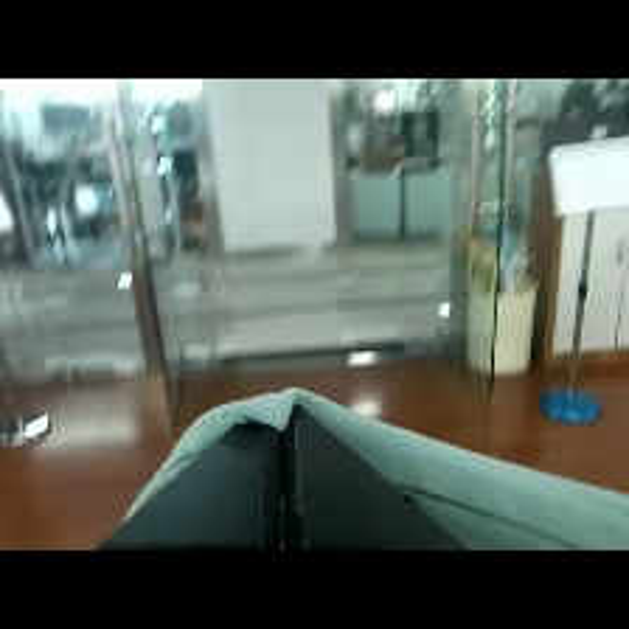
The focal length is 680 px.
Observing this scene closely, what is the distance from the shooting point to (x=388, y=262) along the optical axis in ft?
4.76

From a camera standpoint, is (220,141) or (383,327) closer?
(220,141)

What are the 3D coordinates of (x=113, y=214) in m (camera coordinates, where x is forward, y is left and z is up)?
(1.319, 0.351, 0.217)

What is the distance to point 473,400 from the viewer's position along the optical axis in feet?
4.58

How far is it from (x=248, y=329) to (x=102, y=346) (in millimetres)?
318

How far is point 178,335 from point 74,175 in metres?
0.40

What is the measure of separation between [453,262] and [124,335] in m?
0.72

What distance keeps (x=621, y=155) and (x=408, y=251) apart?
448 mm

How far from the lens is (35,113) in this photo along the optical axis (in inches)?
48.26

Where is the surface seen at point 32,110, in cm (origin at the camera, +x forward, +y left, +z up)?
(122.4, 47.3, 39.0)

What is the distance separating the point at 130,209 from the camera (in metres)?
1.32

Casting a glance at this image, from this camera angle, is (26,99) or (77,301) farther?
(77,301)

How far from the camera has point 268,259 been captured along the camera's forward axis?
56.00 inches

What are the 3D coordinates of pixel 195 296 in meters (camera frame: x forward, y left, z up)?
(1.441, 0.209, 0.062)

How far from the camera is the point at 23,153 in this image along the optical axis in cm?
125.4

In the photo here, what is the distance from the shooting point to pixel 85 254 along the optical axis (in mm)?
1357

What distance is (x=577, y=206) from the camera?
1172 millimetres

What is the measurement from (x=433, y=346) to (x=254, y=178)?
1.843ft

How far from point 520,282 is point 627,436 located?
1.227 feet

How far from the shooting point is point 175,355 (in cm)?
148.6
